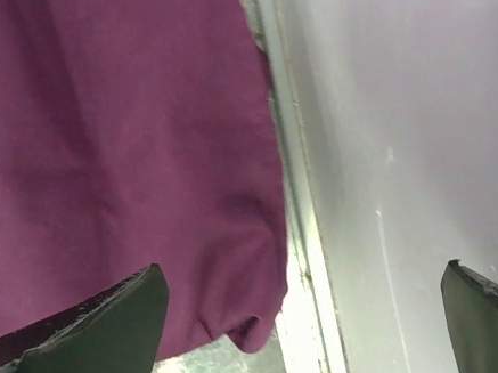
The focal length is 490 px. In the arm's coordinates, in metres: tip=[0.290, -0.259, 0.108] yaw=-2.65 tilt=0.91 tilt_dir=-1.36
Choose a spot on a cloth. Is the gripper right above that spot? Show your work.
Cloth: at (54, 156)
Going straight down, the gripper lands at: (238, 249)
Offset right in the image ~ -0.083 m
Offset up in the image ~ 0.043 m
Image right, in the arm's axes = (cos(yaw), sin(yaw)) = (cos(-2.65), sin(-2.65)) = (-0.882, -0.472)
Image up, in the arm's axes = (-sin(yaw), cos(yaw)) = (0.472, -0.882)
Move = offset right * image right + offset up * image up = -0.083 * (-0.882, -0.472) + 0.043 * (0.472, -0.882) = (0.094, 0.001) m
New position = tip + move = (0.290, -0.259) + (0.094, 0.001) = (0.384, -0.258) m
Distance to move = sqrt(0.094**2 + 0.001**2) = 0.094 m
Lined up (within 0.02 m)? 0.094 >= 0.02, so no
